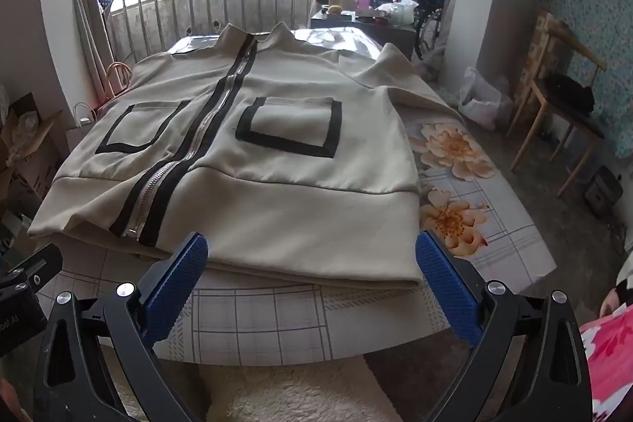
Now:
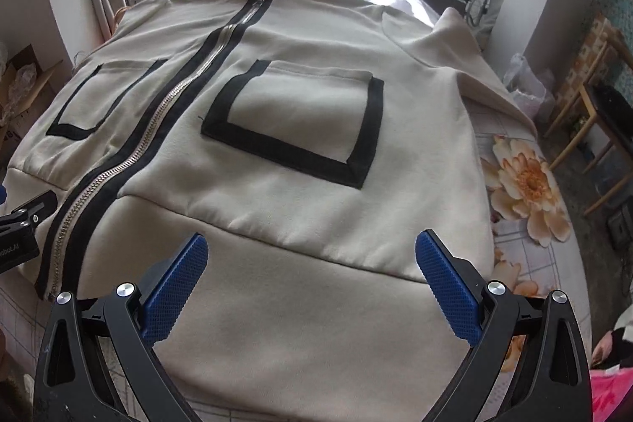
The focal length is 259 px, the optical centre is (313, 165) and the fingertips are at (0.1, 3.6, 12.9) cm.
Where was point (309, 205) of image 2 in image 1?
[304, 166]
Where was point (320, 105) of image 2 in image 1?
[302, 118]
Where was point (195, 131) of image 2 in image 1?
[232, 136]
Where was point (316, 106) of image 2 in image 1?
[300, 119]
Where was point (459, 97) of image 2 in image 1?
[389, 102]
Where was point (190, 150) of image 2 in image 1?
[232, 145]
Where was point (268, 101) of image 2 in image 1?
[271, 119]
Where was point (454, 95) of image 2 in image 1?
[386, 101]
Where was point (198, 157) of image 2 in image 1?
[237, 148]
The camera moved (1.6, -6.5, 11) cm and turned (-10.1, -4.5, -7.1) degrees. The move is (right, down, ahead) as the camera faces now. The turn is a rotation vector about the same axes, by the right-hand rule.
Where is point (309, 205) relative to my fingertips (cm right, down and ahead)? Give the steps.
In image 1: (304, 166)
Lens distortion: small
Without the rotation = (304, 166) rotated by (10.1, 4.5, 7.1) degrees = (327, 120)
Disparity in y = 120 - 205 = -85 px
Pixels from centre = 120 - 165 = -45 px
Depth = (focal length * move down - pixels from centre * move ahead) / disparity = (259 * (-6.5) - (-45) * 11) / (-85) = (-1683.5 - (-495)) / (-85) = -1188.5 / (-85) = 14.0 cm
Right of the camera = (x - centre x) * depth / focal length = (309 - 313) * 14.0 / 259 = -0.2 cm
Down from the camera = (y - centre y) * depth / focal length = (205 - 165) * 14.0 / 259 = 2.2 cm
From the fingertips = (right, down, depth) - fingertips = (-0.2, 2.2, 14.0) - (0.1, 3.6, 12.9) = (-0.3, -1.4, 1.1) cm
Between the fingers? maybe
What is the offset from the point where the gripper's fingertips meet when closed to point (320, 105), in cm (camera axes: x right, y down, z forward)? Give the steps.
In image 1: (302, 118)
Lens distortion: small
Without the rotation = (302, 118) rotated by (10.1, 4.5, 7.1) degrees = (331, 69)
Disparity in y = 69 - 105 = -36 px
Pixels from centre = 69 - 165 = -96 px
Depth = (focal length * move down - pixels from centre * move ahead) / disparity = (259 * (-6.5) - (-96) * 11) / (-36) = (-1683.5 - (-1056)) / (-36) = -627.5 / (-36) = 17.4 cm
Right of the camera = (x - centre x) * depth / focal length = (320 - 313) * 17.4 / 259 = 0.5 cm
Down from the camera = (y - centre y) * depth / focal length = (105 - 165) * 17.4 / 259 = -4.0 cm
From the fingertips = (right, down, depth) - fingertips = (0.5, -4.0, 17.4) - (0.1, 3.6, 12.9) = (0.4, -7.6, 4.5) cm
Between the fingers? no
